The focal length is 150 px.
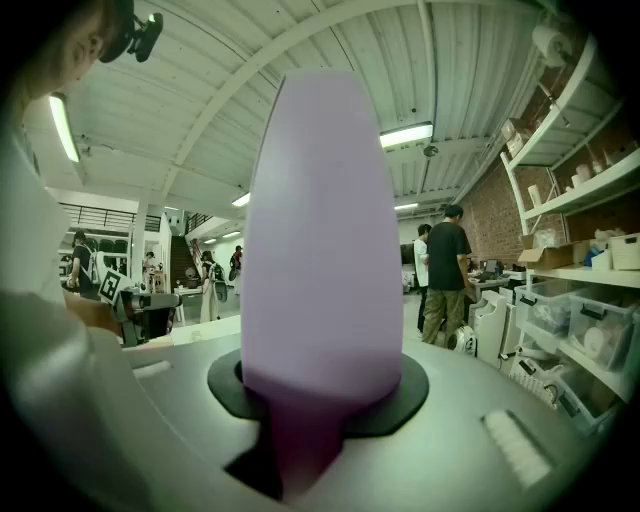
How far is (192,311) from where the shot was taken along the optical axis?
3016mm

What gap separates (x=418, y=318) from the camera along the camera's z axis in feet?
6.509

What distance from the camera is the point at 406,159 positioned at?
198.9 cm

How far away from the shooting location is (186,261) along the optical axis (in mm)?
5744

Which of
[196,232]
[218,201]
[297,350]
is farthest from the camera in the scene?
[196,232]

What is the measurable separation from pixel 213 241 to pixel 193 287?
14.331ft

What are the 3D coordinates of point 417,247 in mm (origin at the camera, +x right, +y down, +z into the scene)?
(1375, -20, 1917)

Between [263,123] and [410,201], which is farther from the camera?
[410,201]

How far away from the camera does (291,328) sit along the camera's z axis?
1.63 inches

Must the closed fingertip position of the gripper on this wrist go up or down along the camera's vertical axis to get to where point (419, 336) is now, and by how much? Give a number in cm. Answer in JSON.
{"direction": "down", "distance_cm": 128.7}

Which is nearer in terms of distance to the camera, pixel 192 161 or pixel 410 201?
pixel 192 161

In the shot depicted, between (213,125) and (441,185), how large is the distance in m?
4.700

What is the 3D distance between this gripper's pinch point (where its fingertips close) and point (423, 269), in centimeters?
227.4

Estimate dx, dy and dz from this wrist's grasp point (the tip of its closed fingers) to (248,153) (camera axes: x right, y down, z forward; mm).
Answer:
(-1093, -1524, 1871)

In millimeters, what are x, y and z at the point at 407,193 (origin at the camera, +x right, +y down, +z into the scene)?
(2336, -1480, 3579)

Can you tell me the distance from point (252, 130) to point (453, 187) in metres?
4.634

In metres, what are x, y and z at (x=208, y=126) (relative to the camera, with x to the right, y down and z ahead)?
(-1.380, -1.518, 1.301)

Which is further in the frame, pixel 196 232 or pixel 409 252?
pixel 196 232

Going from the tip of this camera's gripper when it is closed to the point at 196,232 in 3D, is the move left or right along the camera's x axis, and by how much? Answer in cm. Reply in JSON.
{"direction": "left", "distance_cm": 551.9}

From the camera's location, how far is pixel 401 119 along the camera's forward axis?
140.7 centimetres

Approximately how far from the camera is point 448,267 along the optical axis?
1192 mm

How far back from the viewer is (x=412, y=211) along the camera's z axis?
4465 millimetres

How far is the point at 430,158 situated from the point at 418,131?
1.385 m

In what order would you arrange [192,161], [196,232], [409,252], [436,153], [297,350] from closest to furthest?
1. [297,350]
2. [436,153]
3. [192,161]
4. [409,252]
5. [196,232]

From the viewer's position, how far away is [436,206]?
3.966m

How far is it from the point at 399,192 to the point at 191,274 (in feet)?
18.080

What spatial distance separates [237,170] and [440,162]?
378.3 centimetres
